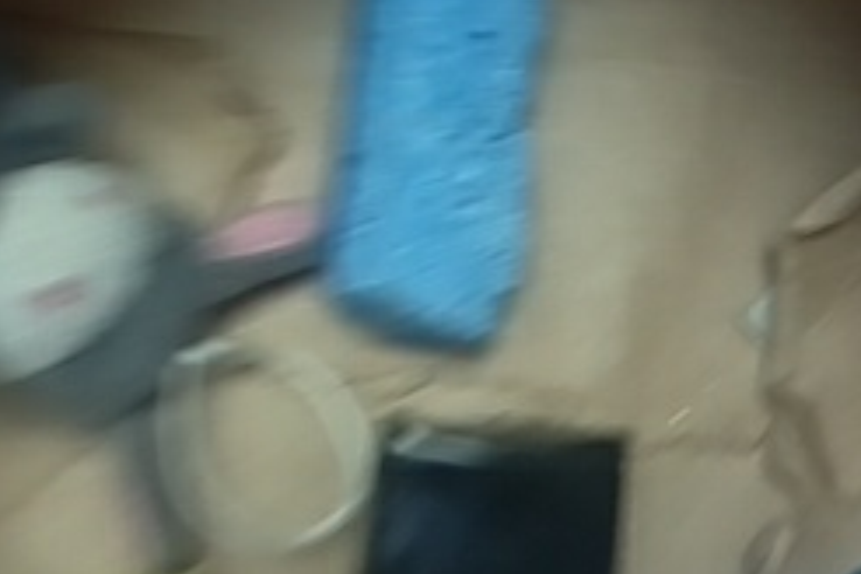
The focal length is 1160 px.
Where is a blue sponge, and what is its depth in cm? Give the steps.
Location: (449, 15)
Edge pixels: (344, 114), (525, 136)
Apparent span = √((525 − 344)² + (136 − 114)²) = 182 px
Actual span ≈ 3.1 cm
Depth = focal length × actual span / apparent span = 1160 × 3.1 / 182 = 19.8 cm
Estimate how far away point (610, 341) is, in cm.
20.7
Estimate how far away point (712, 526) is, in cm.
20.2
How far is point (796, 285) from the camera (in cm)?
20.5
